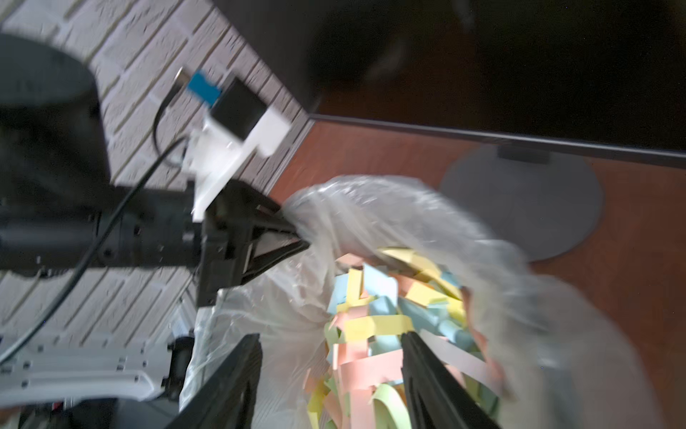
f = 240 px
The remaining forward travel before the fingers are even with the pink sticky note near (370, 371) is 0.062 metres.
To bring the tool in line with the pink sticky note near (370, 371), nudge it right.
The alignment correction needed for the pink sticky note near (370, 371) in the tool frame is 0.031 metres right and 0.115 metres down.
